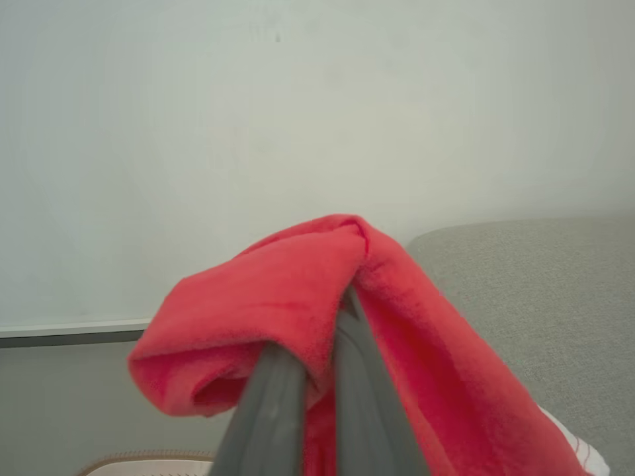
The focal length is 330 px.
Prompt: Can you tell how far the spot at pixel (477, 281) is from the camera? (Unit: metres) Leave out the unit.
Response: 0.372

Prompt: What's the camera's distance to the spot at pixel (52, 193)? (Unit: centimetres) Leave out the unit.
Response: 58.7

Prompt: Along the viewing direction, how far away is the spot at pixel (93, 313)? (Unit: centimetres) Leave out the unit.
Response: 73.6

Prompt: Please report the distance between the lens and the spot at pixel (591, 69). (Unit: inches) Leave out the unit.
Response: 18.5

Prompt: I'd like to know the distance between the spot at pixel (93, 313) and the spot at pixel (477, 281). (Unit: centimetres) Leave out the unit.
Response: 79.6

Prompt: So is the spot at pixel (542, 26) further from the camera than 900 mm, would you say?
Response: nope

